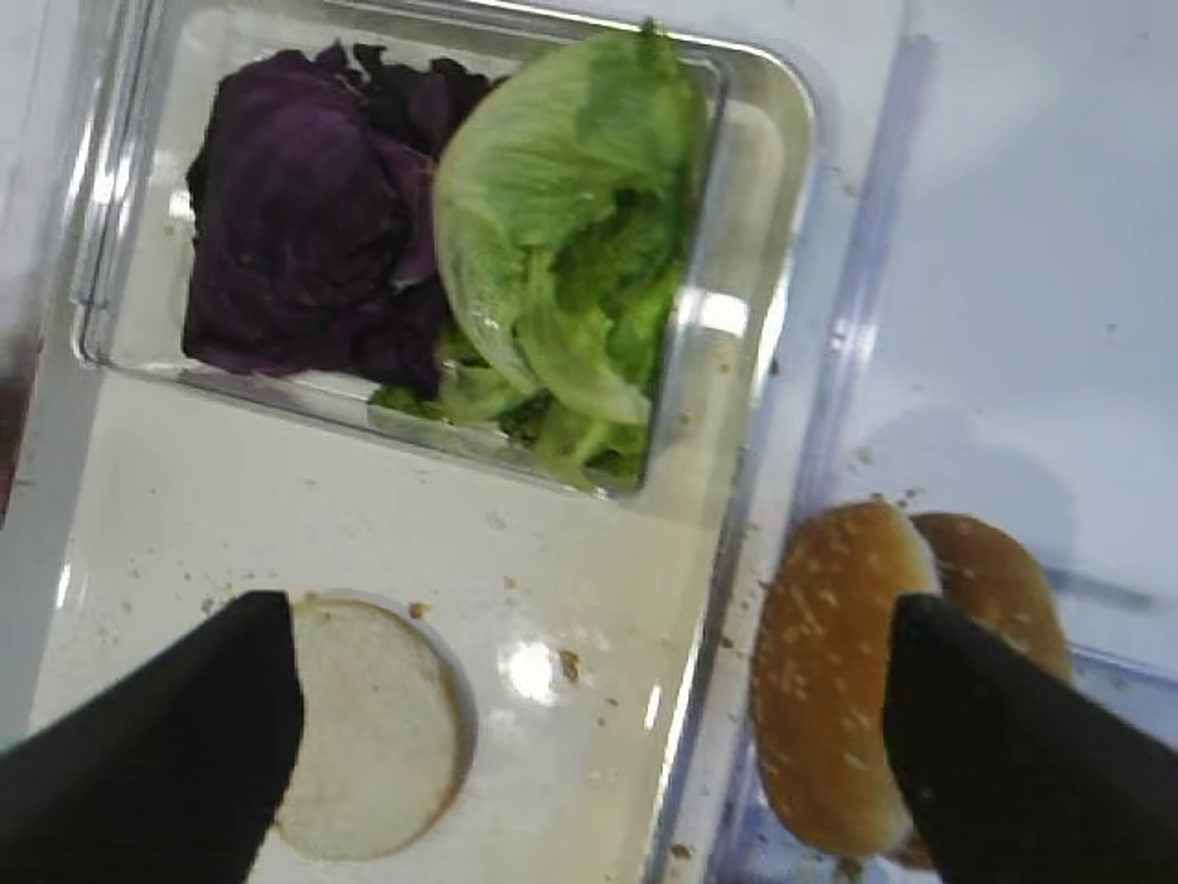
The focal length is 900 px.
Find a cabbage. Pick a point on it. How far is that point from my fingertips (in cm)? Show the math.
Where the fingertips would meet: pixel (592, 662), depth: about 11.9 cm
Cabbage: pixel (313, 170), depth: about 28.6 cm
Forward = object depth - fingertip depth = 28.6 - 11.9 = 16.7 cm
Right of the fingertips: about -8.9 cm
Down from the fingertips: about -11.0 cm
Total distance = sqrt(forward^2 + right^2 + down^2) = sqrt(16.7^2 + (-8.9)^2 + (-11.0)^2) = 21.9 cm
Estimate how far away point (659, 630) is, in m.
0.31
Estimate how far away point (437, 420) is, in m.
0.32
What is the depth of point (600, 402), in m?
0.27
